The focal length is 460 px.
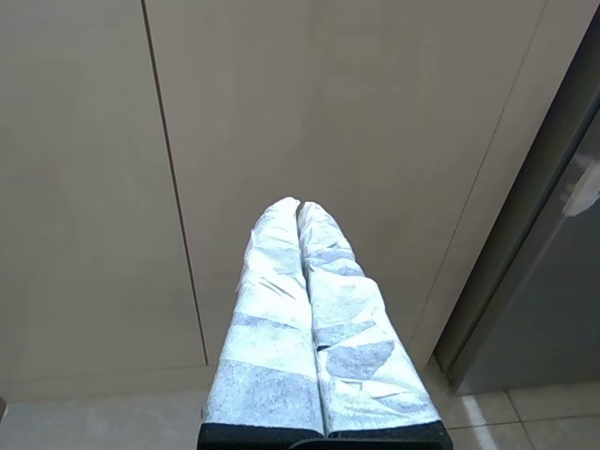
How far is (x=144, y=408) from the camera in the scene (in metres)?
1.092

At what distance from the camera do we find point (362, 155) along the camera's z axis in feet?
2.330

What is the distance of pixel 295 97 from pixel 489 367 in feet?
2.566

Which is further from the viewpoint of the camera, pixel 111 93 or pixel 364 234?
pixel 364 234

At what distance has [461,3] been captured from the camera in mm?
573

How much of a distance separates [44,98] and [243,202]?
0.320m

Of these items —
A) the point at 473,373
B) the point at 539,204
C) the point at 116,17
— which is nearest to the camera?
the point at 116,17

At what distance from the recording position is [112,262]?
2.614 feet

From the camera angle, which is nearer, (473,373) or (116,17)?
(116,17)

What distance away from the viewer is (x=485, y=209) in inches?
32.79

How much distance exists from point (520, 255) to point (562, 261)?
2.48 inches

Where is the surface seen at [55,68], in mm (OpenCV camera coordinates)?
(-310, -199, 557)

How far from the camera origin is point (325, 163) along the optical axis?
2.332ft

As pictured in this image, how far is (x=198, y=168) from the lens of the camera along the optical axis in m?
0.679

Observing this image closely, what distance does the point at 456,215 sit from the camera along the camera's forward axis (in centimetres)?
83.3

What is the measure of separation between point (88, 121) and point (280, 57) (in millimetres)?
276

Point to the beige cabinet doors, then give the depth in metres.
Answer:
[341,123], 0.665 metres

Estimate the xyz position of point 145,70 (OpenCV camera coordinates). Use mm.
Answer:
(-197, -198, 574)
